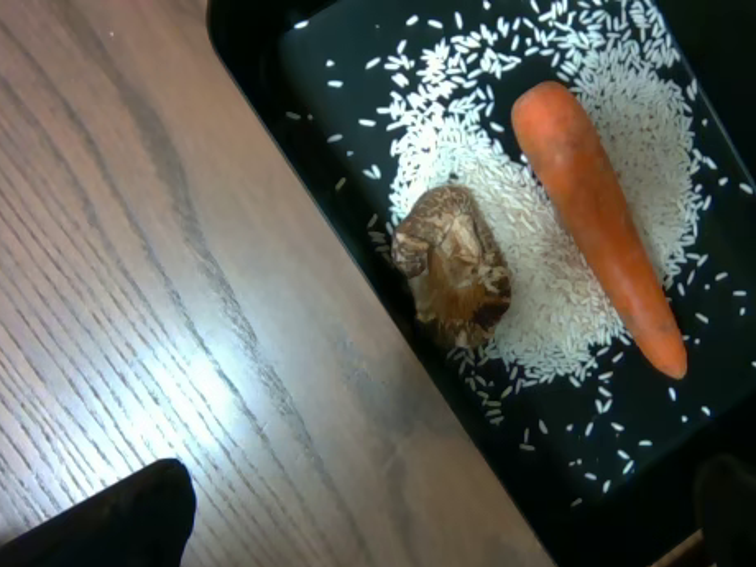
In the camera's view, which direction should the gripper travel to reach the smooth tapered orange carrot, right or left? right
Which of the gripper's sides, left or right, faces away from the smooth tapered orange carrot from the wrist camera's view? left
